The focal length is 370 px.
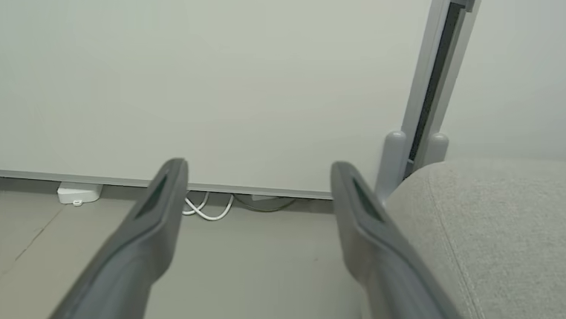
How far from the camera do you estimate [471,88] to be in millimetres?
669

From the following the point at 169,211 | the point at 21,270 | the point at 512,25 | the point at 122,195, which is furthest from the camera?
the point at 122,195

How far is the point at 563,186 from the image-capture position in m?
0.388

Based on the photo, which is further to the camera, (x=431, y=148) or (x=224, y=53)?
(x=431, y=148)

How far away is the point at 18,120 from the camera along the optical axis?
744 millimetres

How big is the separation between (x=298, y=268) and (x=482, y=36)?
533 mm

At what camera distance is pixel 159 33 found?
63.2 centimetres

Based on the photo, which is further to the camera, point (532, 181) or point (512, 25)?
point (512, 25)

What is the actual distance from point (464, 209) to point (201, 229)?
57.8 centimetres

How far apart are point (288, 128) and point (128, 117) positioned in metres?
0.330

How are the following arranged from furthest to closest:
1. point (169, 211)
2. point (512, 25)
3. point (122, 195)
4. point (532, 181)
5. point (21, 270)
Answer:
point (122, 195)
point (21, 270)
point (512, 25)
point (532, 181)
point (169, 211)

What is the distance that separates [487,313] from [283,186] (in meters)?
0.557

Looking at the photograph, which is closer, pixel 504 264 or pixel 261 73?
pixel 504 264

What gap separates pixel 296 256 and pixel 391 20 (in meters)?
0.483

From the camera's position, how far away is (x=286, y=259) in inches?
29.51

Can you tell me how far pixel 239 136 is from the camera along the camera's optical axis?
74.3cm

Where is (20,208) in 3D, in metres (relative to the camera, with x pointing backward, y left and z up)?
(-0.822, 0.626, -0.117)

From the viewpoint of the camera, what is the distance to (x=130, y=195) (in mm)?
894

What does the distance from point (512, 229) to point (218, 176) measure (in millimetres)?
585

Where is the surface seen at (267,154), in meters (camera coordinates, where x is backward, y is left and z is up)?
(-0.766, 0.035, 0.012)

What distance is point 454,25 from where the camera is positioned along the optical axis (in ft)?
2.021

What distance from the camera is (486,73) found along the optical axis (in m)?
0.651

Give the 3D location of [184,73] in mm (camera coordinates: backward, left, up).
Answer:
(-671, 186, 163)
